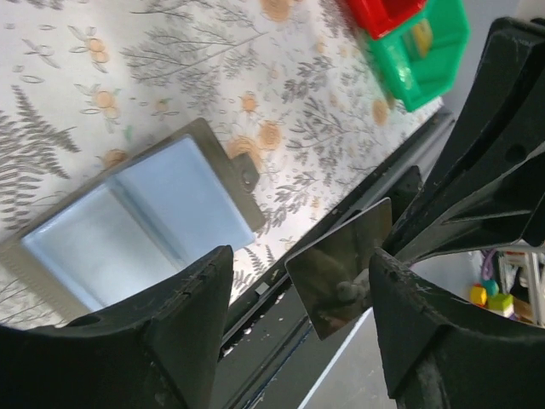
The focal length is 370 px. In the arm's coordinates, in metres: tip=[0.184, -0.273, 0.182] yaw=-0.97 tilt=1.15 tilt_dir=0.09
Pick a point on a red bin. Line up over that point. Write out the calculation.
Red bin: pixel (375, 19)
Where the gripper would land: (131, 241)
Offset right in the picture ≈ 0.272 m
Offset up in the picture ≈ 0.266 m
Picture right, in the arm's axes = (cos(yaw), sin(yaw)) = (cos(-0.97), sin(-0.97)) = (0.565, -0.825)
Picture up, in the arm's axes = (-sin(yaw), cos(yaw)) = (0.825, 0.565)
Move = offset right × picture right + offset up × picture up = 0.272 × (0.565, -0.825) + 0.266 × (0.825, 0.565) = (0.373, -0.074) m
New position = tip + move = (0.184, -0.273) + (0.373, -0.074) = (0.557, -0.347) m
Distance to move = √(0.373² + (-0.074)²) = 0.380 m
Lined up already (within 0.02 m)? 0.380 ≥ 0.02, so no
